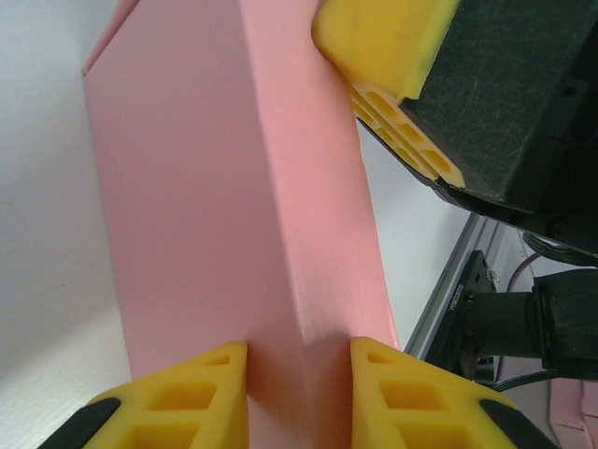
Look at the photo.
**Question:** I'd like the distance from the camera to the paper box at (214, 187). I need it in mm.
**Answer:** 93 millimetres

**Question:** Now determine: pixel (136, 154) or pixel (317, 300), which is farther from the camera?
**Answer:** Pixel (136, 154)

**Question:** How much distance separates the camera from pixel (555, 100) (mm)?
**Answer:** 88 millimetres

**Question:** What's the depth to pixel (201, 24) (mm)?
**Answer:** 90 millimetres

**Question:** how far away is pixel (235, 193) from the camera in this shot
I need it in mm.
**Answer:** 88 millimetres

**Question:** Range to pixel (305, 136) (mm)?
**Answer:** 89 millimetres

